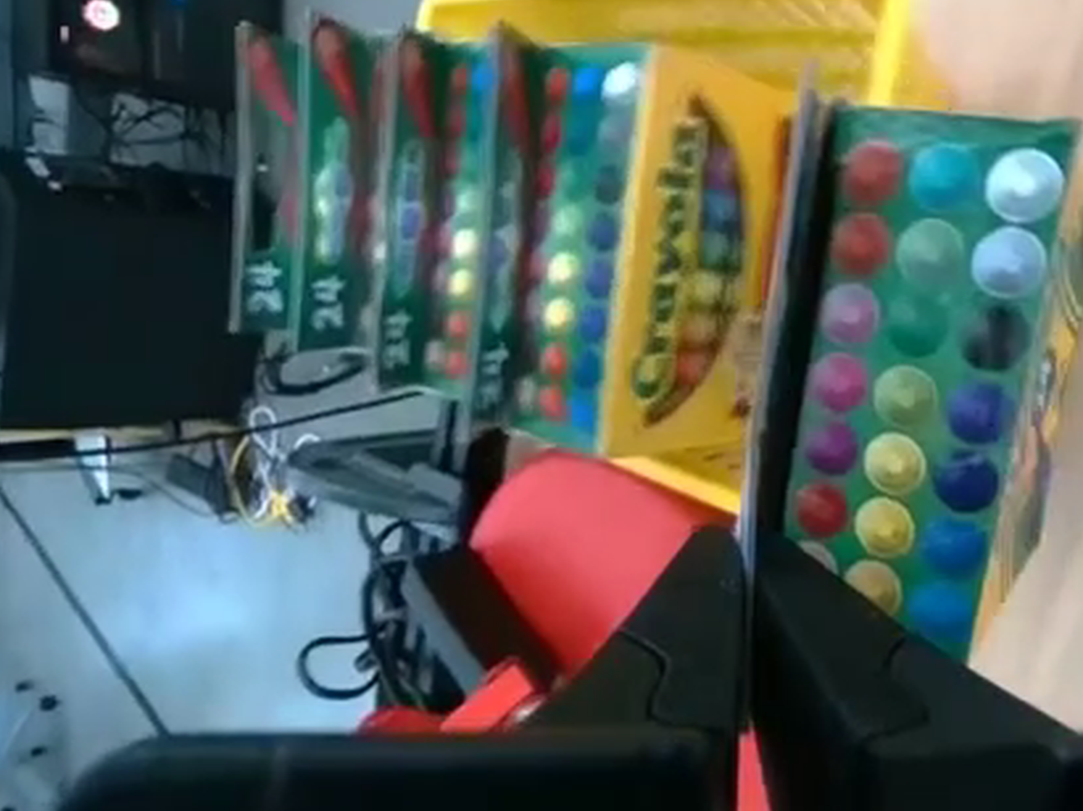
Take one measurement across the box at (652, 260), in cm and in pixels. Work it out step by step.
Real span ≈ 7.0 cm
Edges: (639, 454), (667, 49)
Span in the image = √((667 − 639)² + (454 − 49)²) = 406 px
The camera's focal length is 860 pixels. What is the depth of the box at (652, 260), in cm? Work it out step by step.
Distance = focal length × real span / span in the image = 860 × 7.0 / 406 = 14.8 cm
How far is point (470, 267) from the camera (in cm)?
16.9
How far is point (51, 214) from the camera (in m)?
1.726
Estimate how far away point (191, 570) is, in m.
2.631
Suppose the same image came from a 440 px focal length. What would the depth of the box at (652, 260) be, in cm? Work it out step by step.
Distance = focal length × real span / span in the image = 440 × 7.0 / 406 = 7.6 cm
